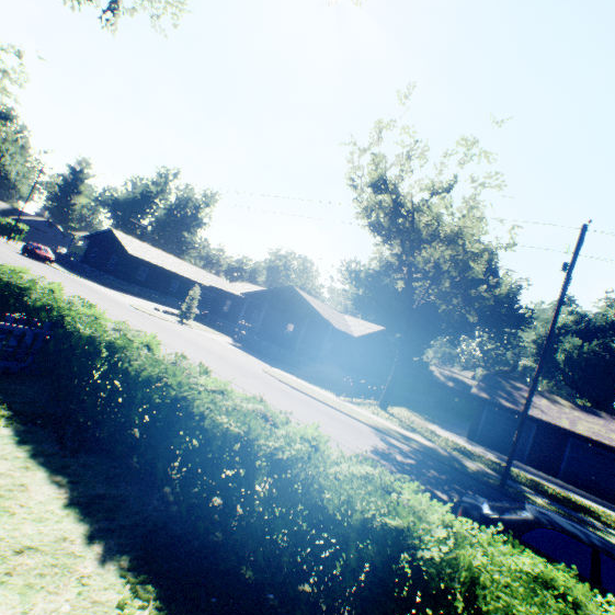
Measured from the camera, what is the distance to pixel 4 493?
455 cm

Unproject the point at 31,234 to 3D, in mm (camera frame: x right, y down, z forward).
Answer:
(-53515, -14285, 70954)

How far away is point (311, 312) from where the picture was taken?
30912 mm

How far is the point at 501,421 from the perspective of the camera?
25761 millimetres

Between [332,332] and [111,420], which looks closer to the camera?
[111,420]

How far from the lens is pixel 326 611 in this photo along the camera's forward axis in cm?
364

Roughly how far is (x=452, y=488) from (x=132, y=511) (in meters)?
10.7

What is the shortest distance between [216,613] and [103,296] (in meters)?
30.4

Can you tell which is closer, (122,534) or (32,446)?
(122,534)

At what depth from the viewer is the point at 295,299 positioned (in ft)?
106

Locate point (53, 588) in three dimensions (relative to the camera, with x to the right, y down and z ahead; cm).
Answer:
(-246, 273, 356)

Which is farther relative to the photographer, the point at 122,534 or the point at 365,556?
the point at 122,534

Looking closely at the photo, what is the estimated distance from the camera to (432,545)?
11.5 ft

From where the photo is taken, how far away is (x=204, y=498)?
196 inches

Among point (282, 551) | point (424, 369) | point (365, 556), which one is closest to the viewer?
point (365, 556)

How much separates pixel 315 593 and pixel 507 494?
13.4 m

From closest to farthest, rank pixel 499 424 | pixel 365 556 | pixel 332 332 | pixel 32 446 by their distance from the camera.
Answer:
pixel 365 556 → pixel 32 446 → pixel 499 424 → pixel 332 332

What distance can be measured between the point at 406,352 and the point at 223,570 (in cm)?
5327

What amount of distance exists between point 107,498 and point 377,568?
3.85 m

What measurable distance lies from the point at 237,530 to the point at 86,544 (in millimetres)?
1703

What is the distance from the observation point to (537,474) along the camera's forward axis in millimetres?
22374

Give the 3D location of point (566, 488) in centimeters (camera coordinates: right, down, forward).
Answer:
(1601, 1117, 2096)

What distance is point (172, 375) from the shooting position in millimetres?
6269
